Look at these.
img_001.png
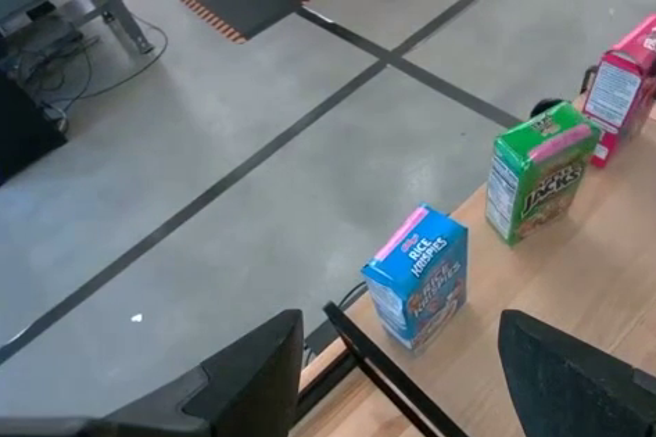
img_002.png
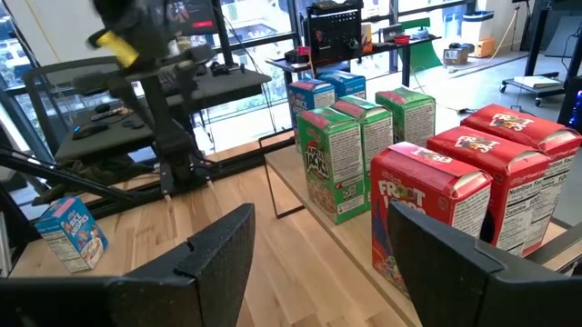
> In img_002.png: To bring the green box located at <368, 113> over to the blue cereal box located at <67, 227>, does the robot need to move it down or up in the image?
down
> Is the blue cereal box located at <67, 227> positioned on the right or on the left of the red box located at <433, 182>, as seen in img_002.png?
left
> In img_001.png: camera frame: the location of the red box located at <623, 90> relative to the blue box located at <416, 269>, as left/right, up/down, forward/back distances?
right by 19.3 cm, then up by 15.5 cm, then forward by 8.5 cm
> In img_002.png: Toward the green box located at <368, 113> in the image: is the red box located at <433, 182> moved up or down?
up
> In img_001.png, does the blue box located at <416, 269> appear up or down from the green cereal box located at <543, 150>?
down
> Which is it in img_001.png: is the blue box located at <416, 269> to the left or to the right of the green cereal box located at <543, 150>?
left
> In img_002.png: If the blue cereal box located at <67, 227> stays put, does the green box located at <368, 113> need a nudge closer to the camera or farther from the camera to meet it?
farther
